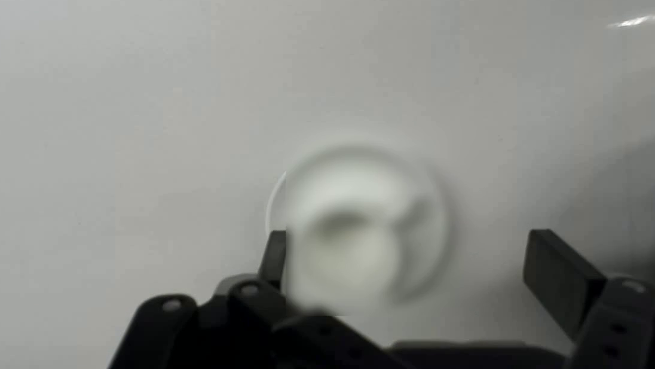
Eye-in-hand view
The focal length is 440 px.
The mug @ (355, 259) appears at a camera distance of 30.9 centimeters.
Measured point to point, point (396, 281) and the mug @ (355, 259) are 3.2 centimeters apart.
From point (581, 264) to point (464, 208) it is 16.8 centimeters.
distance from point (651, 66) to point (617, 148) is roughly 5.0 centimeters
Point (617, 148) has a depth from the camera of 27.2 centimeters.
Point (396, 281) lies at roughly 30.9 centimeters from the camera.
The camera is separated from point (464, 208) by 29.6 centimeters.
